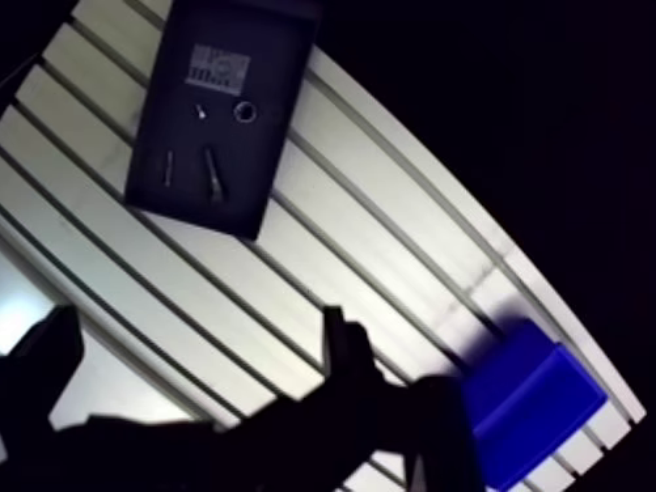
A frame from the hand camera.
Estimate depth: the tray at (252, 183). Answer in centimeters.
Depth: 43.9 cm.
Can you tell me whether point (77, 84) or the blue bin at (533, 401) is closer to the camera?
Looks like point (77, 84).
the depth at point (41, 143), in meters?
Point (41, 143) sits about 0.425 m away.
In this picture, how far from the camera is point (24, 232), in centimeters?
About 44.8 cm from the camera.
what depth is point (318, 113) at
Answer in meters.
It's roughly 0.432 m from the lens.
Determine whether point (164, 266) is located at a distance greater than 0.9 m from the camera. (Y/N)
N
